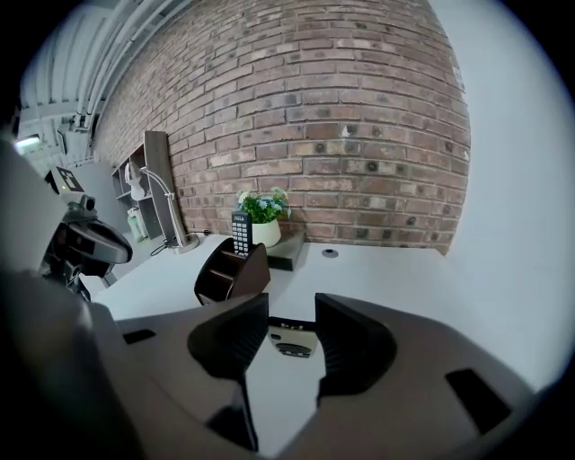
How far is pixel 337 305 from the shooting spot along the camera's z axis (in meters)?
0.074

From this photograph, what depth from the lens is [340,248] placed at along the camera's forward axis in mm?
491

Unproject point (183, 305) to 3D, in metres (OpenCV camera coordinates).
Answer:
(-0.274, 0.195, 0.268)

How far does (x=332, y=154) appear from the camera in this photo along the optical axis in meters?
0.403

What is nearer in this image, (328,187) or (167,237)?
(328,187)

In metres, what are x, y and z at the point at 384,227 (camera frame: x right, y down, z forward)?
(0.348, -0.004, 0.451)

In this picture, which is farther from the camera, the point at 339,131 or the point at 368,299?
the point at 339,131

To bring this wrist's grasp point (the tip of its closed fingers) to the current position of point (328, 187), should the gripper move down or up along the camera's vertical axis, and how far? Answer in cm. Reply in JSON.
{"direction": "up", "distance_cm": 19.6}

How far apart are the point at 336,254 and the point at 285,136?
1.464 feet

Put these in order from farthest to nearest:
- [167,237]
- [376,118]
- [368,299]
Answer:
[167,237] > [376,118] > [368,299]

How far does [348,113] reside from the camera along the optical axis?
33.6cm

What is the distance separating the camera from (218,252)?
29.5 cm

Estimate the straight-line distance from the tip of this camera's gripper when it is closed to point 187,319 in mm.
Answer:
74

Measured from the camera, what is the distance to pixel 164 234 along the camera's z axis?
57.2cm

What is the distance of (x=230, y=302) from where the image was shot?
74 mm

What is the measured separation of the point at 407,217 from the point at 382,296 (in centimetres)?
32.0

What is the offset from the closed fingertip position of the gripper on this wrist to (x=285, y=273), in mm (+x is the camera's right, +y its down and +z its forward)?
(-9, 78, 280)

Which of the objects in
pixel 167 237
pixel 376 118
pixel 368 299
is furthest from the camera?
pixel 167 237

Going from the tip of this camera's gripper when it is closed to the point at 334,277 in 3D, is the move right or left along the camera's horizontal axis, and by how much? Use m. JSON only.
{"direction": "right", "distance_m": 0.130}

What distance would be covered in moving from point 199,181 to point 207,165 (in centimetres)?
9.8

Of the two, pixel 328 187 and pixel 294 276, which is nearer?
pixel 294 276

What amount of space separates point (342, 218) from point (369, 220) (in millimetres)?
100

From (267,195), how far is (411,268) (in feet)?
1.874

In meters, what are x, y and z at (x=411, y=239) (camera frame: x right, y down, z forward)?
(0.481, 0.042, 0.436)

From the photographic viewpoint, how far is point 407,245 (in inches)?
17.71

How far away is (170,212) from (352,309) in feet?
2.262

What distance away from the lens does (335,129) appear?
367 mm
